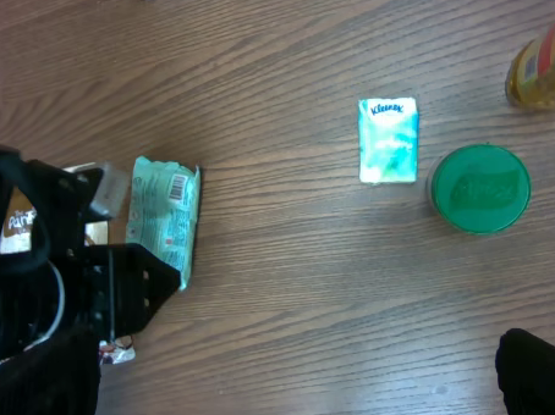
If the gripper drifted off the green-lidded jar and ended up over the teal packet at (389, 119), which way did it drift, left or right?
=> left
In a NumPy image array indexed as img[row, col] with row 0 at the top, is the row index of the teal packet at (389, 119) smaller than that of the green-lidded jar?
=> yes
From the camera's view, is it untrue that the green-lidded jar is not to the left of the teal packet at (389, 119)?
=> no
